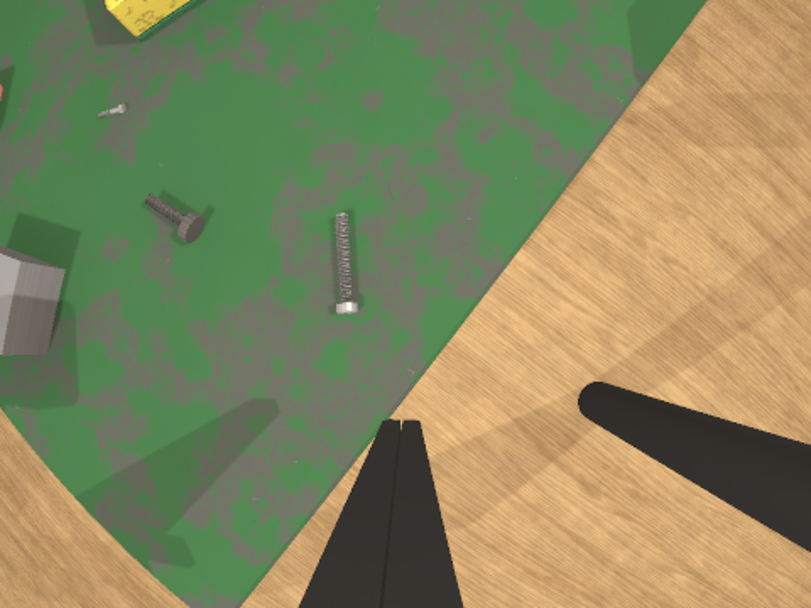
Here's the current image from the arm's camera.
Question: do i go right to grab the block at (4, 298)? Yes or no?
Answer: no

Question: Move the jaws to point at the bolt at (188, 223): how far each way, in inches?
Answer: 4 inches left / 1 inch up

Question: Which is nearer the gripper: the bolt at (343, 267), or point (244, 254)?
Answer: the bolt at (343, 267)

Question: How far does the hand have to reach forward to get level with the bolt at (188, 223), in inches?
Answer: 4 inches

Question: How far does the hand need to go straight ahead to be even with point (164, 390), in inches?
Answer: 3 inches

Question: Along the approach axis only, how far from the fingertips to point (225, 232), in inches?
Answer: 4 inches

